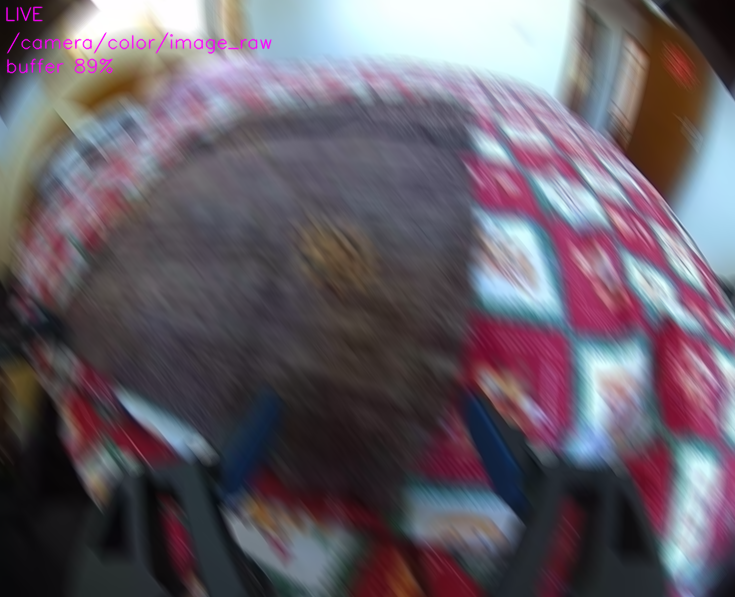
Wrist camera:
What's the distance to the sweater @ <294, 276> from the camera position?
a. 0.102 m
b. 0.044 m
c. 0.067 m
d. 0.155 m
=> d. 0.155 m
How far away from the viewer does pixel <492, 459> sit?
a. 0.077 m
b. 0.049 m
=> a. 0.077 m
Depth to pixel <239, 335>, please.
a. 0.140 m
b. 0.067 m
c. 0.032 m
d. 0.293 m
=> a. 0.140 m
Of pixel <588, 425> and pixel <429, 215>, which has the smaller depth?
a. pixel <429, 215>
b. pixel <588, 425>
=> b. pixel <588, 425>
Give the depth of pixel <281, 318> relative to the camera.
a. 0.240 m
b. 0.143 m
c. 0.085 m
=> b. 0.143 m
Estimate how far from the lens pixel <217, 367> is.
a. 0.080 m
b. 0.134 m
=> b. 0.134 m
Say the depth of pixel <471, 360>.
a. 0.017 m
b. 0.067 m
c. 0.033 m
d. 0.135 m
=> d. 0.135 m
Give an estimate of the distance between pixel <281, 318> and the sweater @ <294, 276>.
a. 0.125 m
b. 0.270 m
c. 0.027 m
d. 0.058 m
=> c. 0.027 m
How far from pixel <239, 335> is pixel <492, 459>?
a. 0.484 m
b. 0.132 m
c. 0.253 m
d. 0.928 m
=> b. 0.132 m
